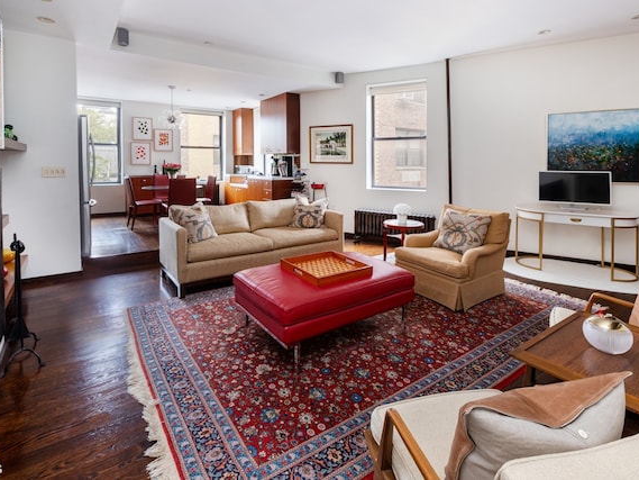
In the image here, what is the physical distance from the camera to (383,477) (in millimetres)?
1274

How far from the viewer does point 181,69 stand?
5390 mm

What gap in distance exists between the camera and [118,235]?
5997 millimetres

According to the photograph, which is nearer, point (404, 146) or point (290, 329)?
point (290, 329)

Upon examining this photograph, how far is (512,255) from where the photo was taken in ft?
18.4

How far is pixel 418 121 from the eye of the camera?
244 inches

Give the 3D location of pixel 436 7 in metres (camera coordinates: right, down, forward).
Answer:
(1.13, -2.25, 3.87)

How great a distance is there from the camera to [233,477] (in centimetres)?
163

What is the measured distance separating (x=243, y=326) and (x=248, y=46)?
3.77 meters

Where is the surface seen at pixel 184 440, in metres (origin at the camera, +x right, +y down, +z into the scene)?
(-0.63, 0.93, 1.84)

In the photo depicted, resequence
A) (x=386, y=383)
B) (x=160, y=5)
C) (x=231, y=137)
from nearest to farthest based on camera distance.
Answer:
(x=386, y=383), (x=160, y=5), (x=231, y=137)

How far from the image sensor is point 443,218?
4107 millimetres

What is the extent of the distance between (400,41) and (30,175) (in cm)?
441

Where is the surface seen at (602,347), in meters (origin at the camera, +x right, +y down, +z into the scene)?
(1.28, 0.49, 1.82)

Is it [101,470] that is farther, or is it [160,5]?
[160,5]

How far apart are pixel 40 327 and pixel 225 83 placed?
463 centimetres

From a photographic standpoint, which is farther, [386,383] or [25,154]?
[25,154]

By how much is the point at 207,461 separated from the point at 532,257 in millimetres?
5100

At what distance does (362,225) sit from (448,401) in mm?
5239

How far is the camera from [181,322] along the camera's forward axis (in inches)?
125

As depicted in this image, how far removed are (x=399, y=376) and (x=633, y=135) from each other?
4347 millimetres

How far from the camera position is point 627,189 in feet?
15.7

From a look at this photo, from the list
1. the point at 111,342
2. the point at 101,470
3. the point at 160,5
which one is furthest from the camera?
the point at 160,5
